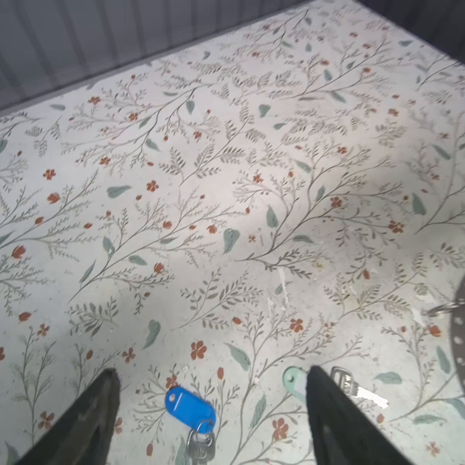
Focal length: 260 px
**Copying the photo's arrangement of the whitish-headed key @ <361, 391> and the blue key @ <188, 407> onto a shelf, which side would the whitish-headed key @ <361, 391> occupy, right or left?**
right

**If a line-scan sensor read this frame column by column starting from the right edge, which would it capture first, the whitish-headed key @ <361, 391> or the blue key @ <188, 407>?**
the whitish-headed key

